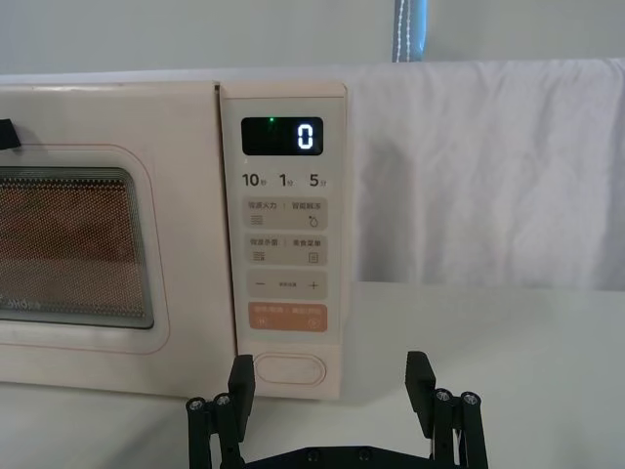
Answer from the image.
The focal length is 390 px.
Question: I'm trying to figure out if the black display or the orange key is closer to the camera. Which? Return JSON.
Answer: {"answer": "black display"}

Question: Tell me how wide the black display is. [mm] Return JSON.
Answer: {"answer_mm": 24}

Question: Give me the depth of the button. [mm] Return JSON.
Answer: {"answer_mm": 303}

